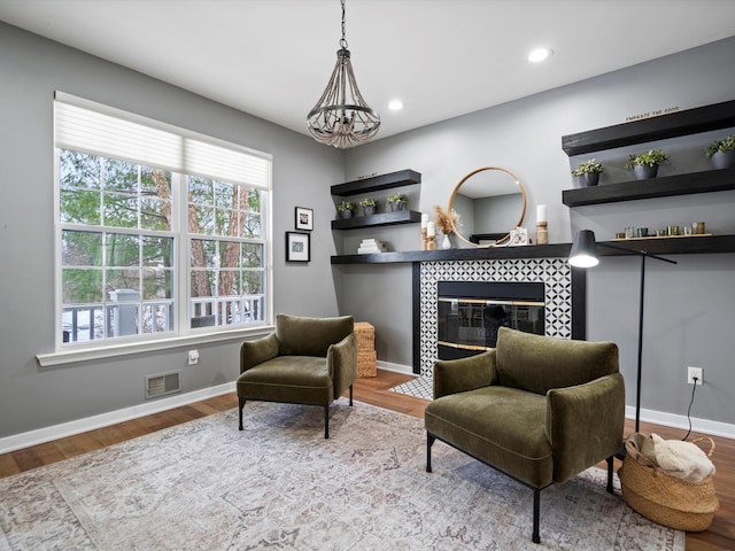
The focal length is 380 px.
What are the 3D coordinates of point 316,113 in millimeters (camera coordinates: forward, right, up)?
(1957, -264, 840)

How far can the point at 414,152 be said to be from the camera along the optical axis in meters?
4.29

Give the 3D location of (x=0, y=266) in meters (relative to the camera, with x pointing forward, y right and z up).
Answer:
(2.44, -2.37, 0.06)

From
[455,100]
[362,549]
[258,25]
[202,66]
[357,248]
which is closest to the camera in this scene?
[362,549]

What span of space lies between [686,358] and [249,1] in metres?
3.82

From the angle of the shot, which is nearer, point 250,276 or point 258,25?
point 258,25

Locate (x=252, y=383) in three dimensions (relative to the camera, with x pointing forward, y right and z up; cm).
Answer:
(275, -84, -79)

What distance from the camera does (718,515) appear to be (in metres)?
1.79

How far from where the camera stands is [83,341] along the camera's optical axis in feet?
9.29

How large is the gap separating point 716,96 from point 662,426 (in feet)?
7.85

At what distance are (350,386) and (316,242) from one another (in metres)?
2.00

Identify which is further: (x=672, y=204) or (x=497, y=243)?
(x=497, y=243)

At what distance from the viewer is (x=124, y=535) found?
5.48 feet

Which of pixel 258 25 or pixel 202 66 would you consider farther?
pixel 202 66

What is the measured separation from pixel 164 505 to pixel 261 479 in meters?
0.47

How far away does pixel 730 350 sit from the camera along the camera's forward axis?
103 inches

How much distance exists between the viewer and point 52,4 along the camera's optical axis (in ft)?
7.52

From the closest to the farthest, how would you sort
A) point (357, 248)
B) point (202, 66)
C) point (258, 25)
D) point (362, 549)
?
point (362, 549), point (258, 25), point (202, 66), point (357, 248)

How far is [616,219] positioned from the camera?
3.02 m

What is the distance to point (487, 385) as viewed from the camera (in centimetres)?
238

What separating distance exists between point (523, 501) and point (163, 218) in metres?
3.32

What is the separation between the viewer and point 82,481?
2088 mm

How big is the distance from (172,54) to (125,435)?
2.80 meters
